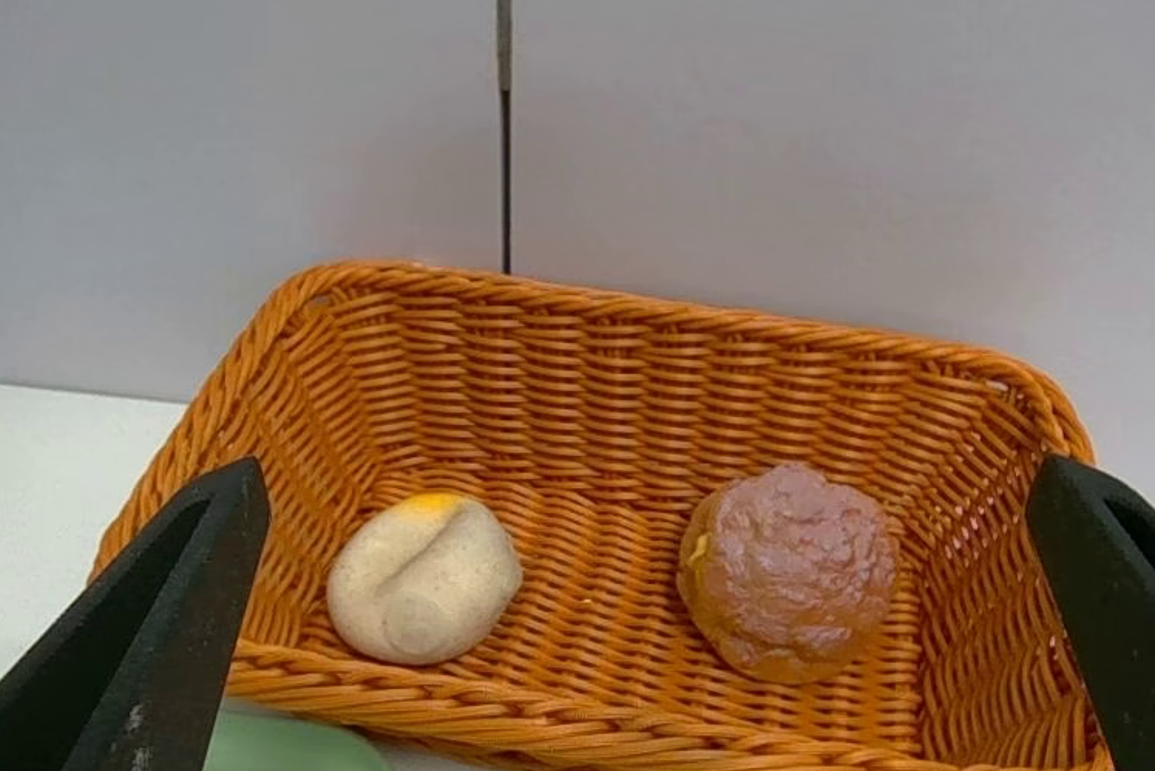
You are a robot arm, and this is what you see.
### Would a left-to-right scan of this photo reach the cream bun before the pink puff?
yes

### If a cursor that belongs on the cream bun sat on the pink puff instead, which way would it be off, left or right?
right

